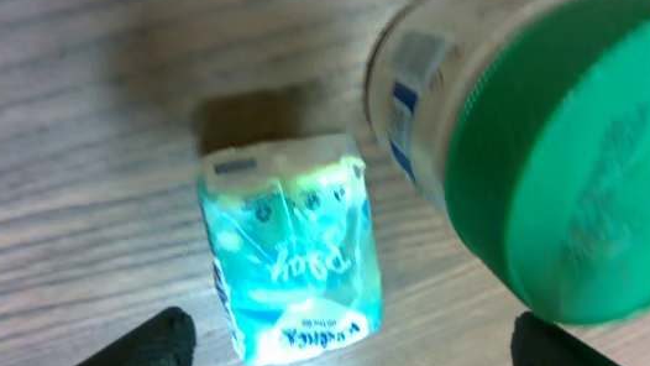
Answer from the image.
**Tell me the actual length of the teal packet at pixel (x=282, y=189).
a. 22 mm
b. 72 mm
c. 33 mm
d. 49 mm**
b. 72 mm

